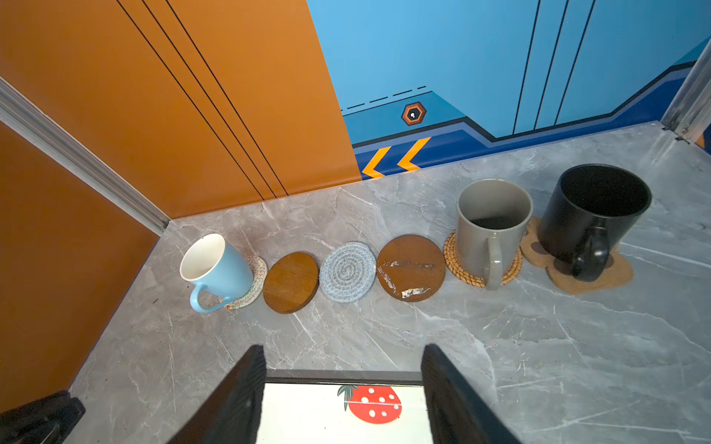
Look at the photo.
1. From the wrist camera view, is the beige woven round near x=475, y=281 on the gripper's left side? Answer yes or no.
No.
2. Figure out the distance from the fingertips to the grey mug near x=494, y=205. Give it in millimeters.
321 millimeters.
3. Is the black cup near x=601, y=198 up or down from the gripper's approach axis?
Down.
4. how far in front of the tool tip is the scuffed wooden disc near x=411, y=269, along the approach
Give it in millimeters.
256 millimeters.
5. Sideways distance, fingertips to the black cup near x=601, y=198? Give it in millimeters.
332 millimeters to the right.
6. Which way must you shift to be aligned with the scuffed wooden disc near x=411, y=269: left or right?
Right.
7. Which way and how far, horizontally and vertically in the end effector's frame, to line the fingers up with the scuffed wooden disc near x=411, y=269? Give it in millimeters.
106 millimeters to the right, 164 millimeters down.
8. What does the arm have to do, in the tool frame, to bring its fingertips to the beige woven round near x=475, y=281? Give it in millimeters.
191 millimeters to the right, 158 millimeters down, 222 millimeters forward.
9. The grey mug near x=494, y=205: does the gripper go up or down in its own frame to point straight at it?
Down.
